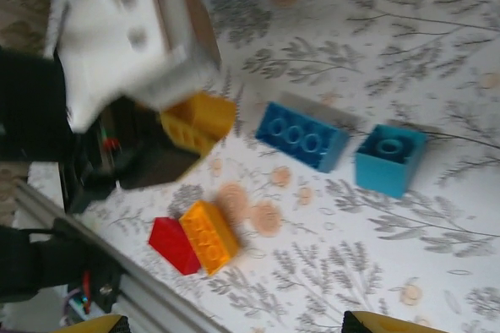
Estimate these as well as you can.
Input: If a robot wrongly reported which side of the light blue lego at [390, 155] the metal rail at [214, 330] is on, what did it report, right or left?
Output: right
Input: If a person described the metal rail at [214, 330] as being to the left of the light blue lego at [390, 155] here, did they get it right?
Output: yes
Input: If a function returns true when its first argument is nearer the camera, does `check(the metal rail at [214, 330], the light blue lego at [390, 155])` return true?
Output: no
